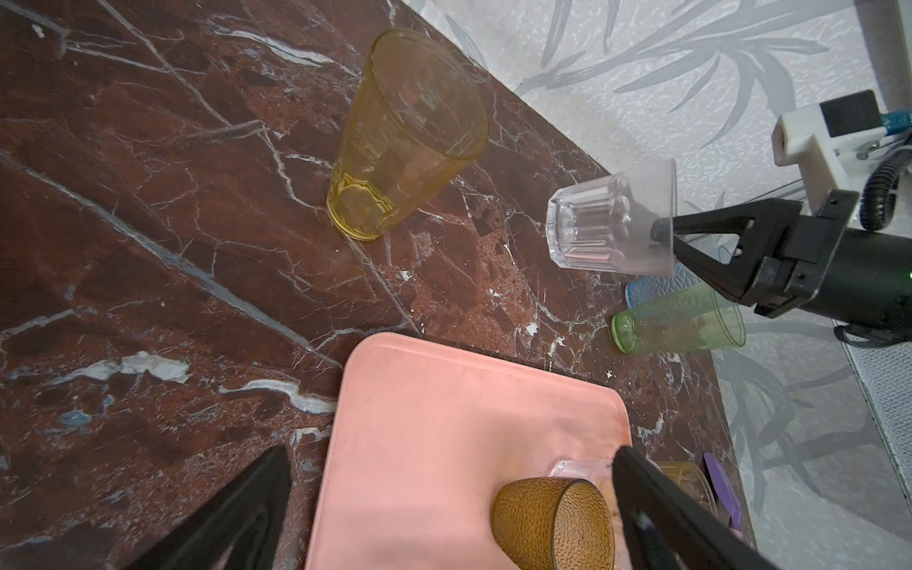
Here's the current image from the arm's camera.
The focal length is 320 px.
Input: Determine if the end effector, advanced 9 cm along its pointing direction, would still be short of the amber tumbler at pixel (x=552, y=531).
Output: no
Input: Please report the up or down distance, in the wrist camera image, between the gripper's pointing line and the amber tumbler at pixel (x=552, y=531). Give it in cm. Answer in a sentence.
Output: Aligning the fingers with the amber tumbler at pixel (x=552, y=531), as seen in the wrist camera, takes a vertical move of 15 cm down.
Input: I need to line up with the amber tumbler at pixel (x=552, y=531). How far sideways? Give it in cm. Answer in a sentence.
Output: The arm's lateral step to align the jaws with the amber tumbler at pixel (x=552, y=531) is 7 cm right.
